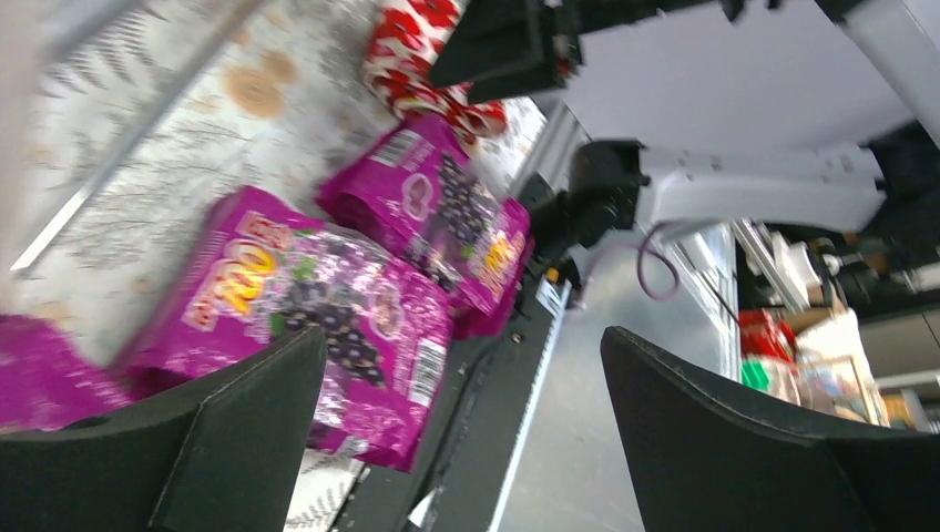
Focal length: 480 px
Please say whether the magenta candy bag @ column 288, row 272 lies to the right of the robot's hand. (yes/no)
Answer:
no
how far left-right is the barcode @ column 432, row 354 relative to the hand
I need it in meters.
Answer:
left 0.025 m
What's the depth of the magenta candy bag @ column 288, row 272 in this frame? I need it in meters.
Answer:
0.274 m
How far forward of the tool tip is the barcode @ column 432, row 354, along the tool axis? I need it in meters.
Answer:
0.085 m
